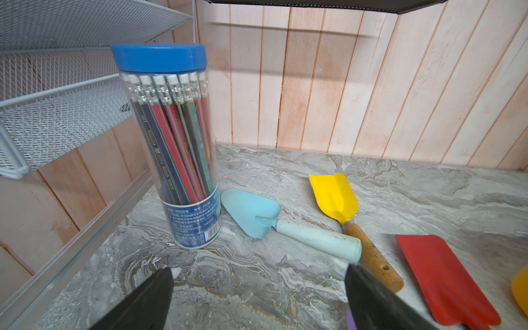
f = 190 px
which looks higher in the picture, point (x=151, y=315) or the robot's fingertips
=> the robot's fingertips
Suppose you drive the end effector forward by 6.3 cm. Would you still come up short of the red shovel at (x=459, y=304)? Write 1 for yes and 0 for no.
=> 0
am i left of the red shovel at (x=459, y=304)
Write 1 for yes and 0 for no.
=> 1
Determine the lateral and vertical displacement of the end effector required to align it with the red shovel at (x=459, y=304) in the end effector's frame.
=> 21.1 cm to the right / 11.8 cm down
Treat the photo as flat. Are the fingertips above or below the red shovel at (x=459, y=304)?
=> above
